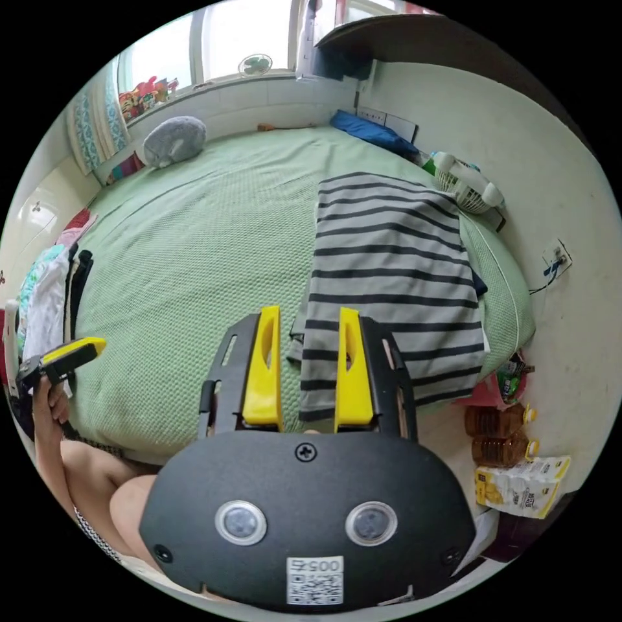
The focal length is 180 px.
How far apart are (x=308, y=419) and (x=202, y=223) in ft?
1.263

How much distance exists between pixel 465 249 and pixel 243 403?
0.361 metres

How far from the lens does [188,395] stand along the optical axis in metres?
0.175

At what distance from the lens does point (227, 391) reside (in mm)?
67

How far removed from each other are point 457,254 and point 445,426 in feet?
2.322

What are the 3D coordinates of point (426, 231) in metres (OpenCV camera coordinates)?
(0.161, -0.118, 0.212)

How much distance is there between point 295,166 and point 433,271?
46.7cm

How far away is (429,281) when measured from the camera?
0.642ft

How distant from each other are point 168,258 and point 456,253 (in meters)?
0.488

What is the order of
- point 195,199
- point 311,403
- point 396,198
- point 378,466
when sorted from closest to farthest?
point 378,466 < point 311,403 < point 396,198 < point 195,199

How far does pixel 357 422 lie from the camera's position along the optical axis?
6.0 centimetres

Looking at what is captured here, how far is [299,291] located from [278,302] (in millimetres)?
30

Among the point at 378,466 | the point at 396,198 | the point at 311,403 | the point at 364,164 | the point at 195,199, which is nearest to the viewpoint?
the point at 378,466

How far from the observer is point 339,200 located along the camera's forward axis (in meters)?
0.240

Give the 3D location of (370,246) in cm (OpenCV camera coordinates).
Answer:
(7.1, -8.3, 20.5)

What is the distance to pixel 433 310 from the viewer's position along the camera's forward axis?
18.8cm

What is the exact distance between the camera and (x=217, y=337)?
20.4 cm

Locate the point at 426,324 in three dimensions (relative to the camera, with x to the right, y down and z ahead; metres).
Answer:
(0.131, 0.010, 0.184)

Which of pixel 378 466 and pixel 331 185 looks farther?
pixel 331 185

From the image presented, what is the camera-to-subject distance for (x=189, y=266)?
0.251 metres

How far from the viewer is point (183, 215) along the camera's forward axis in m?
0.319

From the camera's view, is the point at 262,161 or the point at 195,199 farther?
the point at 262,161

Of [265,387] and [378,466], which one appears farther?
[265,387]
